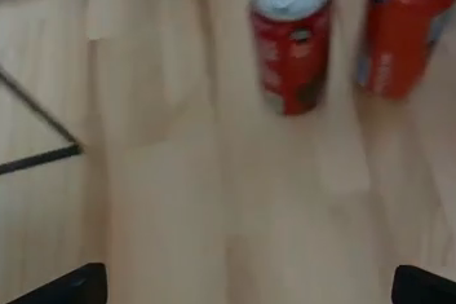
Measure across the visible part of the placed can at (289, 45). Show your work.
Real span: about 5.6 cm
Edges: (256, 45), (330, 45)
Span in pixels = 330 - 256 = 74 px
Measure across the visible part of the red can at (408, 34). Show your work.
Real span: about 5.4 cm
Edges: (365, 28), (438, 39)
Span in pixels = sqrt((438 - 365)^2 + (39 - 28)^2) = 74 px
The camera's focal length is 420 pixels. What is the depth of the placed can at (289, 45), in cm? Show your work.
Distance from the camera = focal length * real span / span in pixels = 420 * 5.6 / 74 = 31.8 cm
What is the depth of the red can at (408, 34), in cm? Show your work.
Distance from the camera = focal length * real span / span in pixels = 420 * 5.4 / 74 = 30.6 cm
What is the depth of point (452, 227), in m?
0.34
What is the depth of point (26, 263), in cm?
40.7
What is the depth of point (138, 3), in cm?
49.1
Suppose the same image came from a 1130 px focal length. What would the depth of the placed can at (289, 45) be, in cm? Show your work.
Distance from the camera = focal length * real span / span in pixels = 1130 * 5.6 / 74 = 85.5 cm
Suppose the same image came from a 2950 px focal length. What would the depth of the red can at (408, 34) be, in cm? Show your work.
Distance from the camera = focal length * real span / span in pixels = 2950 * 5.4 / 74 = 215.3 cm
